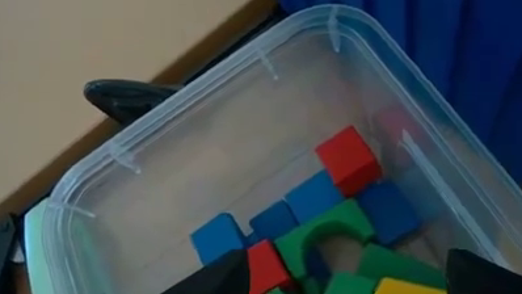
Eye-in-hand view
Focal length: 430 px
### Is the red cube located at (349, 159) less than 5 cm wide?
Yes.

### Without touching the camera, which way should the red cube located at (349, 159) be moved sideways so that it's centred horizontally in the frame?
Left.

